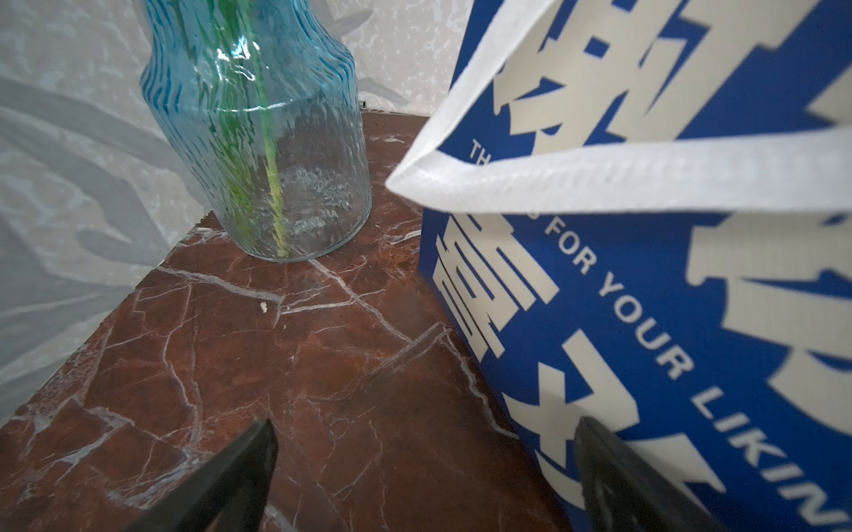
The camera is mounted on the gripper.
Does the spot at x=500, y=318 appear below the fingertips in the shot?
no
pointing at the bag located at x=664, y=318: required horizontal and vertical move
right 0.056 meters and up 0.046 meters
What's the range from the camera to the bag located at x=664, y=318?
~0.070 meters
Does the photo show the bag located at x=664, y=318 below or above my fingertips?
above
